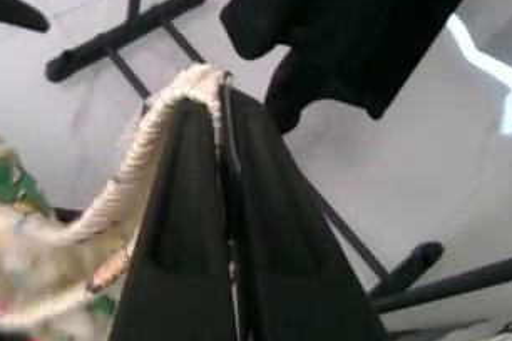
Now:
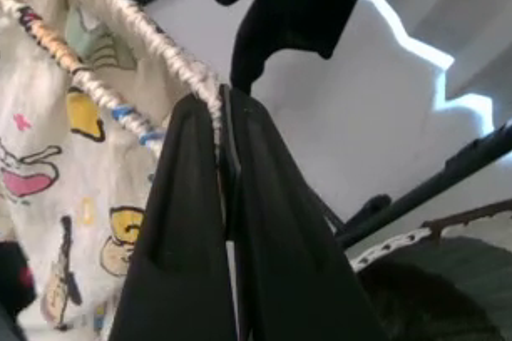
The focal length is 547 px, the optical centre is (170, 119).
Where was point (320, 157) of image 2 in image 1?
[364, 196]
